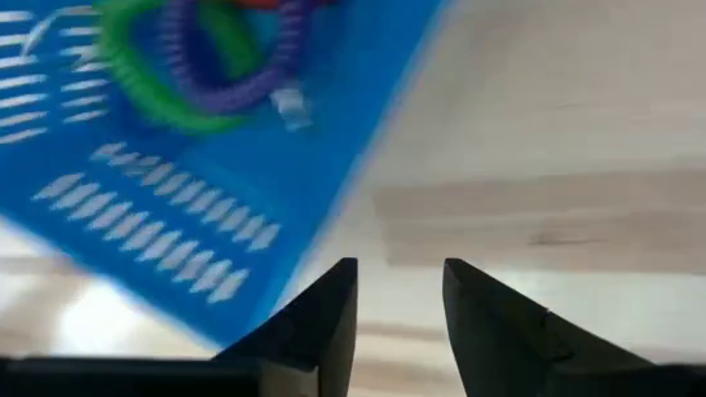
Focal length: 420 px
- How far does the camera sit from pixel column 630, row 298? Give it in centimetres. A rough figure will do.
- 15 centimeters
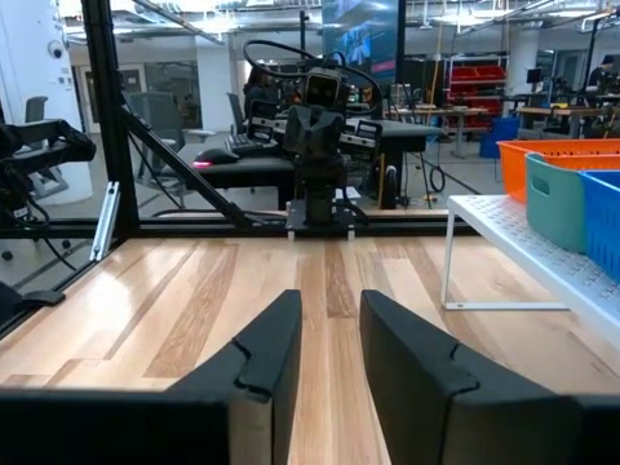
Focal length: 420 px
- How far does the camera sit from pixel column 521, row 44? Give it in centimetres. A rough figure will do.
- 457 centimeters
